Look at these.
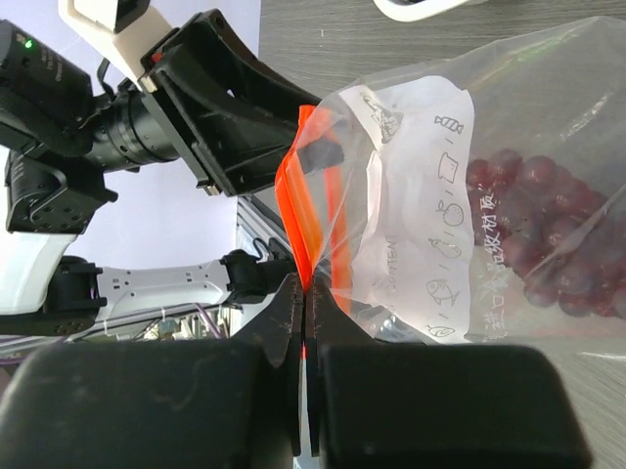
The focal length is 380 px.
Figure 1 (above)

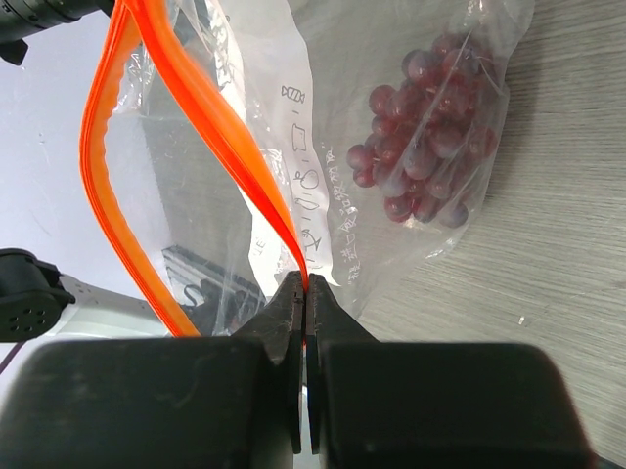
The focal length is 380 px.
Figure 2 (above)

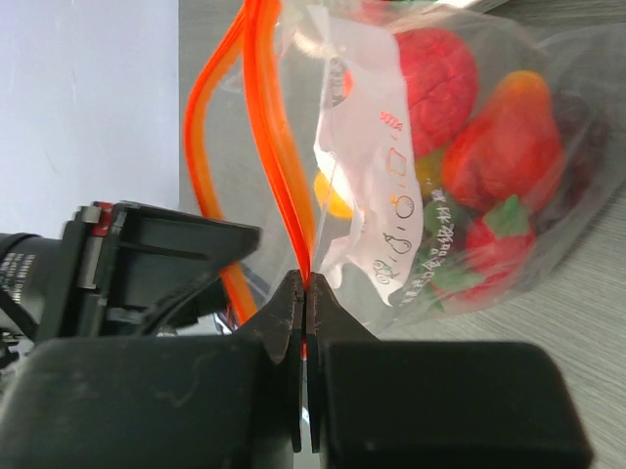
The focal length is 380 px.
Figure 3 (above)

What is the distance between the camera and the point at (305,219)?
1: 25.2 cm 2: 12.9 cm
2
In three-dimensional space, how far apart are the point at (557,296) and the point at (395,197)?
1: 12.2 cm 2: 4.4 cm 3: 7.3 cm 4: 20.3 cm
4
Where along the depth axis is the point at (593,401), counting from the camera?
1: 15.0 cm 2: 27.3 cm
2
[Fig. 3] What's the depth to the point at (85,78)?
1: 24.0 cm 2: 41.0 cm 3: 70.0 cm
3
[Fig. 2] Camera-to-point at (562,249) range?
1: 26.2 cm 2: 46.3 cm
1
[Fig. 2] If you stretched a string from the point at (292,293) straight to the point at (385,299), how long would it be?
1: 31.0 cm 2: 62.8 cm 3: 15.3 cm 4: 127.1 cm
1
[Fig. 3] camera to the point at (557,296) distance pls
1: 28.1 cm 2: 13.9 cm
1
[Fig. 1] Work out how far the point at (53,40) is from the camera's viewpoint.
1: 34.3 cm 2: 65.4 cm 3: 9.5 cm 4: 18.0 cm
2
